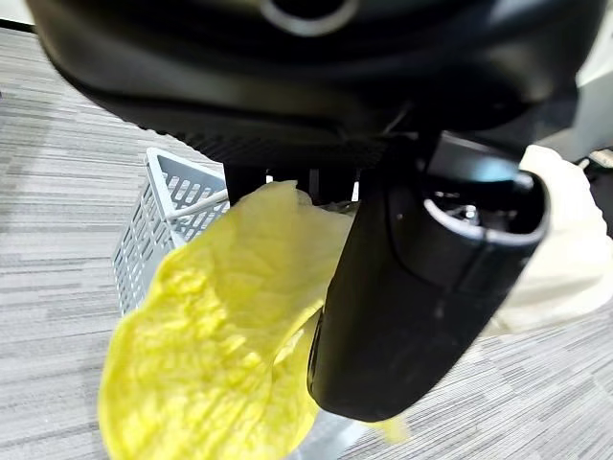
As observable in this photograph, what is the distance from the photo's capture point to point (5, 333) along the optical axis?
61.8cm

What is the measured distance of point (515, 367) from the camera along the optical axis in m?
1.03

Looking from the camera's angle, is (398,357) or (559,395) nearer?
(398,357)

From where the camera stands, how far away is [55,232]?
2.704 feet

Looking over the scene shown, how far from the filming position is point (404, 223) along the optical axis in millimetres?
52

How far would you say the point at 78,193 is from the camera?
3.111 ft

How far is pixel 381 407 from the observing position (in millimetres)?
82

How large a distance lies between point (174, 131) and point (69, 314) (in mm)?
869

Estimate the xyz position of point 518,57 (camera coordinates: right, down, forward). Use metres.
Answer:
(0.027, -0.025, 0.041)

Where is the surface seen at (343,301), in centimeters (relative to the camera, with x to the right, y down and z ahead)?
(0.5, 1.4, 6.9)

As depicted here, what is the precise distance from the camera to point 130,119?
0.06 m

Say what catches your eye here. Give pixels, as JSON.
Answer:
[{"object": "yellow leaf", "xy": [210, 345]}, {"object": "basket", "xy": [158, 216]}]

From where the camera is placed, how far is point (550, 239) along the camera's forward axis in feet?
0.33

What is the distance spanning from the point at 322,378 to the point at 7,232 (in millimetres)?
1098

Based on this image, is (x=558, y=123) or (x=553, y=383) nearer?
(x=558, y=123)

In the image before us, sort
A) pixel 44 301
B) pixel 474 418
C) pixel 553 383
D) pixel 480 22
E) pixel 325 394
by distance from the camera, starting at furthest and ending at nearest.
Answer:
pixel 553 383
pixel 474 418
pixel 44 301
pixel 325 394
pixel 480 22

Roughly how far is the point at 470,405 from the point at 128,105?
1.07 m

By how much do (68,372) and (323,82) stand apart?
83.3cm
